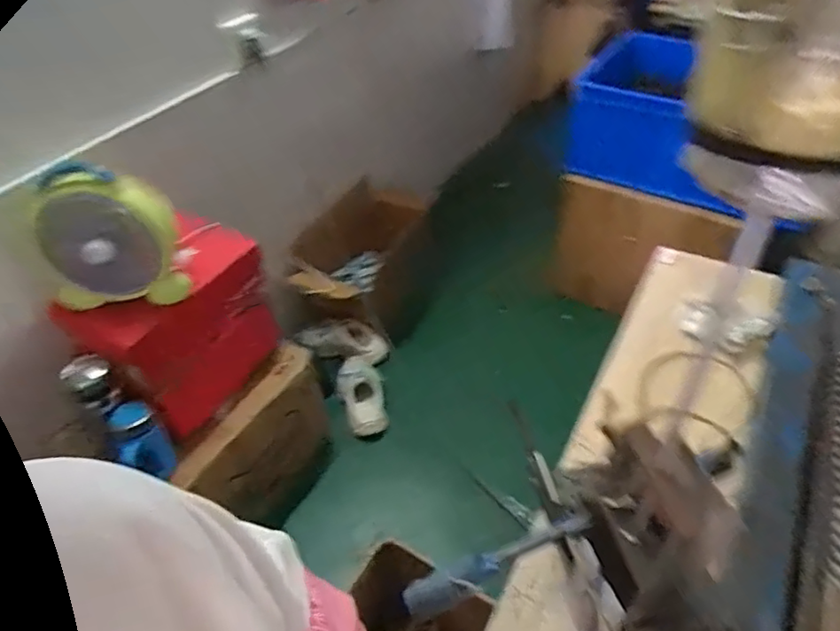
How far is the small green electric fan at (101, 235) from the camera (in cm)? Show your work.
Opposite edges: (33, 233), (178, 233)
Real size ≈ 25.1 cm
Size in pixels = 178 - 33 = 145 px
Focal length ≈ 590 px
Depth = focal length * real size / size in pixels = 590 * 25.1 / 145 = 102.1 cm
